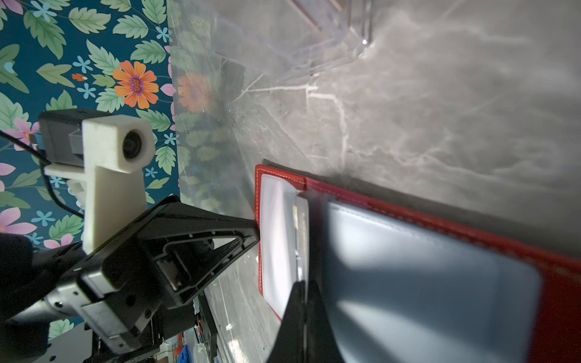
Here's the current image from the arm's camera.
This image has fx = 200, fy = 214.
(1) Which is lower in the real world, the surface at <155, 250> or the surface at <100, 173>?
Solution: the surface at <155, 250>
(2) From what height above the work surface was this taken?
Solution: 0.072 m
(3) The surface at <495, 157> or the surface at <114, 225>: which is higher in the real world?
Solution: the surface at <114, 225>
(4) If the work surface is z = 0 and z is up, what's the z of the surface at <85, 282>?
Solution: 0.105 m
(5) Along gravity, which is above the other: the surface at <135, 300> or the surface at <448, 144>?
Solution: the surface at <135, 300>
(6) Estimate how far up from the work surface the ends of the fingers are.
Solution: 0.020 m
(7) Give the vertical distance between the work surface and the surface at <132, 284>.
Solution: 0.085 m
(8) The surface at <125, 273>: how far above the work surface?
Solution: 0.088 m
